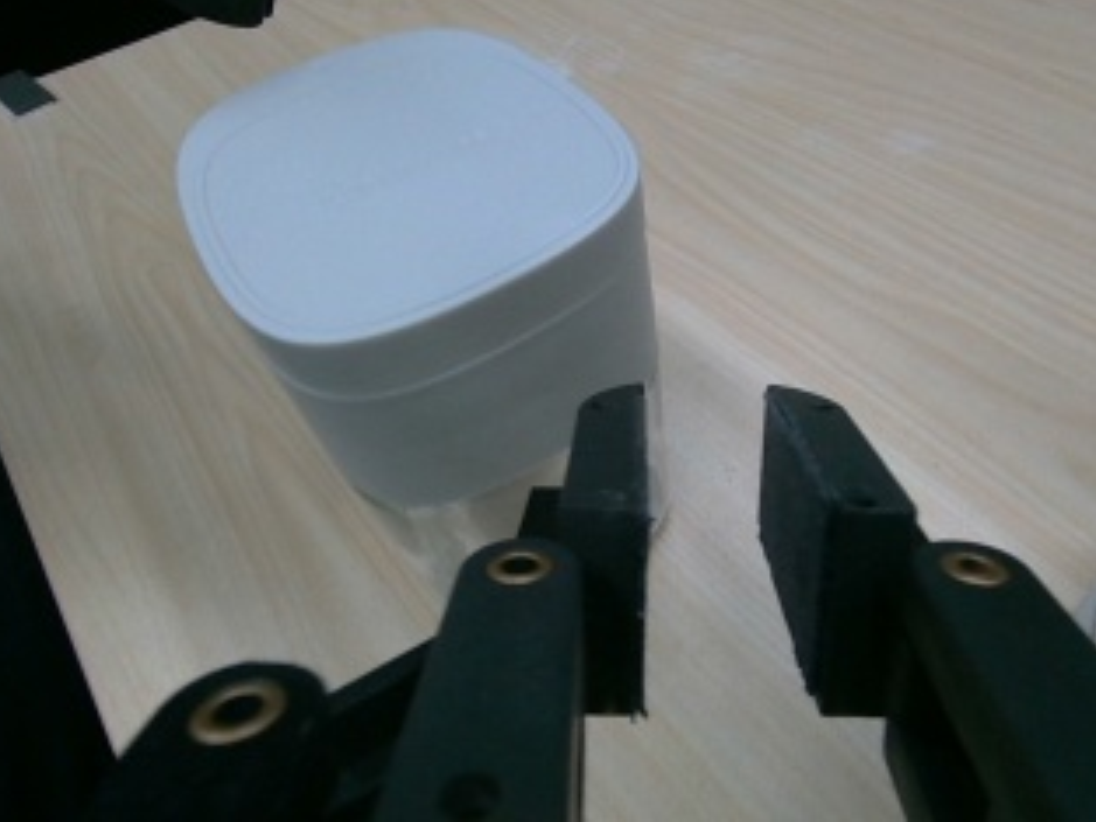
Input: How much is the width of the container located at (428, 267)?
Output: 6.9 cm.
